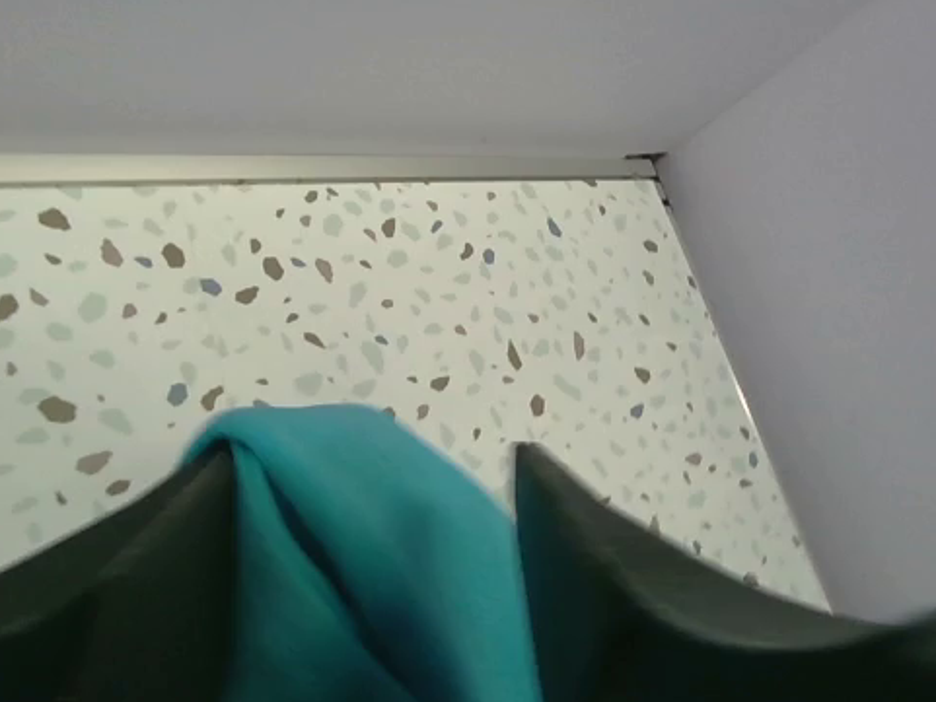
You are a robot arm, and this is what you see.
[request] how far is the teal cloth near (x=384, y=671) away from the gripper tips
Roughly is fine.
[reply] About 0.04 metres from the teal cloth near (x=384, y=671).
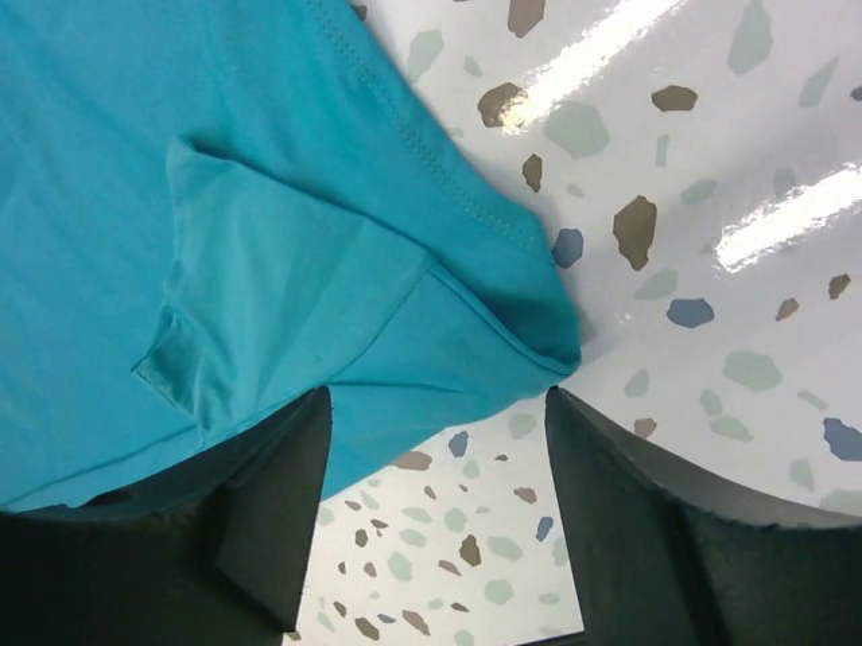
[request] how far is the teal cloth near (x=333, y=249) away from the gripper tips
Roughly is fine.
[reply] About 0.11 metres from the teal cloth near (x=333, y=249).
